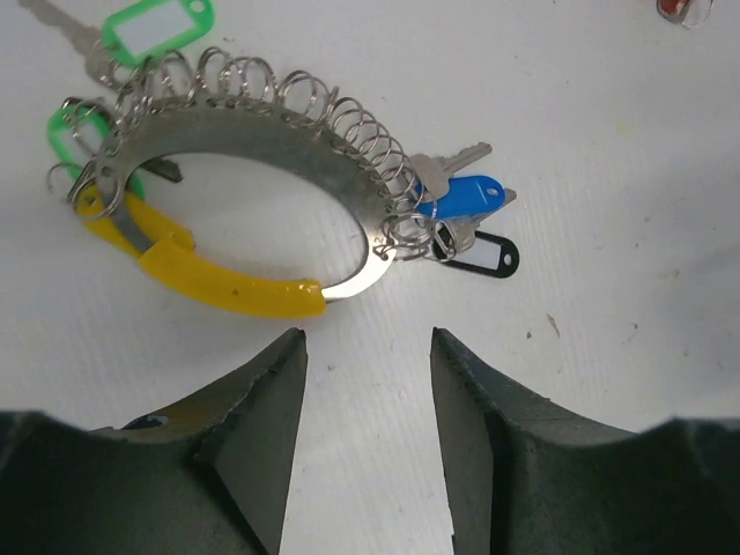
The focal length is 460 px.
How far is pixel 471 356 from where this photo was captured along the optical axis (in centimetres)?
11.6

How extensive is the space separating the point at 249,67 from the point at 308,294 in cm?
10.5

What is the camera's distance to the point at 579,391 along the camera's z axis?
25.8cm

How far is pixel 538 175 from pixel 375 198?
0.303 ft

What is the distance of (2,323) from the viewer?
0.604 feet

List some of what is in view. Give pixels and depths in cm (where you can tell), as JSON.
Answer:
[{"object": "blue-tagged key", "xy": [468, 197], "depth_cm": 22.6}, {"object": "black-tagged key", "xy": [480, 256], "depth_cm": 23.6}, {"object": "keyring", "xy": [221, 279]}]

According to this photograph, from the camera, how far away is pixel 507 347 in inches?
9.61

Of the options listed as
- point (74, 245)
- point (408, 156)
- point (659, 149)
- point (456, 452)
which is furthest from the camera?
point (659, 149)

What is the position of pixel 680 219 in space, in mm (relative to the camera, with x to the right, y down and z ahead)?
(186, -38, 269)

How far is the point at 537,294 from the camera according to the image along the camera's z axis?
0.247 meters

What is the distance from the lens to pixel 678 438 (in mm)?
35

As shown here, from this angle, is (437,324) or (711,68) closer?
(437,324)

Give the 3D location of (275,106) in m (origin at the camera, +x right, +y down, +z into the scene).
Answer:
(-0.043, -0.079, 0.203)

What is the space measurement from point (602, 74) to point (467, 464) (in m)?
0.244

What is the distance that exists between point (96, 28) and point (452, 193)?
0.171 meters

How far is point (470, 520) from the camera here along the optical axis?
0.301 ft

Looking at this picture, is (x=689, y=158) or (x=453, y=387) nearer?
(x=453, y=387)

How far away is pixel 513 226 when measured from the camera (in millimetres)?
241
